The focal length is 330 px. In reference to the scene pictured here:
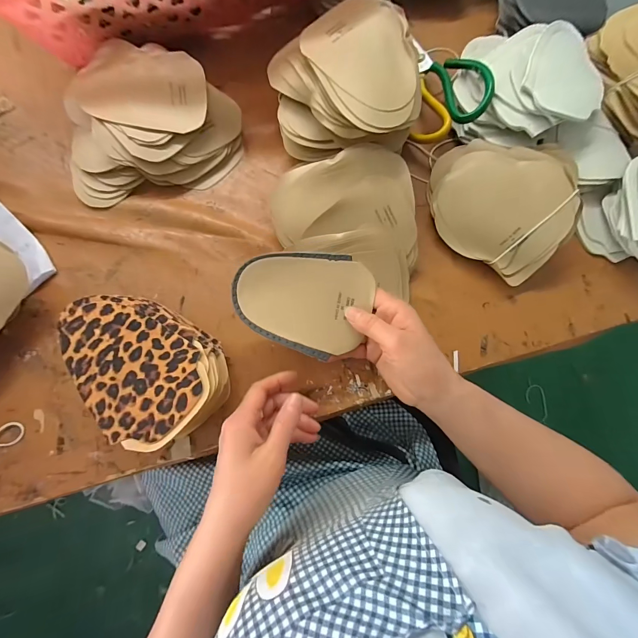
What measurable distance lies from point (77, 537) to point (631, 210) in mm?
1377

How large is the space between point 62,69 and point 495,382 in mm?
1274

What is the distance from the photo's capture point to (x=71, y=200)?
38.3 cm

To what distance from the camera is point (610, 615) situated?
0.161m

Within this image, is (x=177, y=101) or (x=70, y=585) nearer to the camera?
(x=177, y=101)

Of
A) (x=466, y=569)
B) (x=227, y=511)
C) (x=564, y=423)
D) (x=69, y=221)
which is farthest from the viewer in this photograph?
(x=564, y=423)

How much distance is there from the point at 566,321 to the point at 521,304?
0.193 feet

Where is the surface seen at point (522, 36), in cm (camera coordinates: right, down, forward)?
(24.1, -33.4, 39.1)

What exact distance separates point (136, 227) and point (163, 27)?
23.2 centimetres

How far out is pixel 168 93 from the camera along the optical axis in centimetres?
36.4

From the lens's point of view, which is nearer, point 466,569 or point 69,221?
point 466,569

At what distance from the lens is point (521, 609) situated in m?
0.170

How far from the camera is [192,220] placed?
15.22 inches

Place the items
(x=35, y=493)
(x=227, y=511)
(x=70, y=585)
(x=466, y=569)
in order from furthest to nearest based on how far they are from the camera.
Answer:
1. (x=70, y=585)
2. (x=35, y=493)
3. (x=227, y=511)
4. (x=466, y=569)

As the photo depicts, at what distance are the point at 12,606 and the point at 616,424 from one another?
182.9 cm

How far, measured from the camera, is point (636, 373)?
3.585 feet

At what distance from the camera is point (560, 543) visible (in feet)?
0.627

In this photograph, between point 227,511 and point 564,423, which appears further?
point 564,423

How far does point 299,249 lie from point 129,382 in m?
0.209

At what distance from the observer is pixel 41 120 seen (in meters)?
0.397

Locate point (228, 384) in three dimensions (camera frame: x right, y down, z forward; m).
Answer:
(-0.100, 0.073, 0.364)

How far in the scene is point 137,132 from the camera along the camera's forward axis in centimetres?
35.6

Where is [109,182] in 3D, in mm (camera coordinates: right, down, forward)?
(-240, -157, 380)
